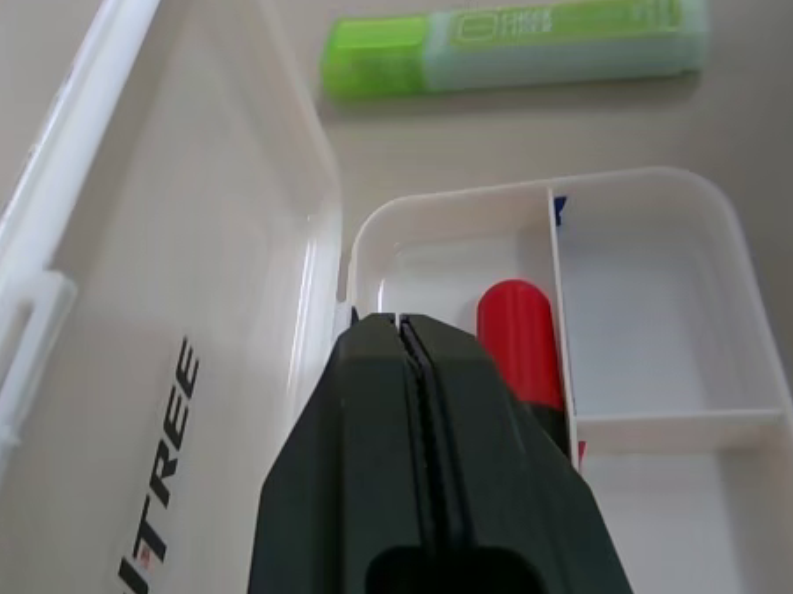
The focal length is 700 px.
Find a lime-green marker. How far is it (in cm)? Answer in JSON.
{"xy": [651, 34], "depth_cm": 19.6}
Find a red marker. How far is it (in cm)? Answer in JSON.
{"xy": [514, 310], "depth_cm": 16.0}
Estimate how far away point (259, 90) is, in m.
0.16
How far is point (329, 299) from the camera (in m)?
0.18
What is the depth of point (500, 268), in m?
0.18
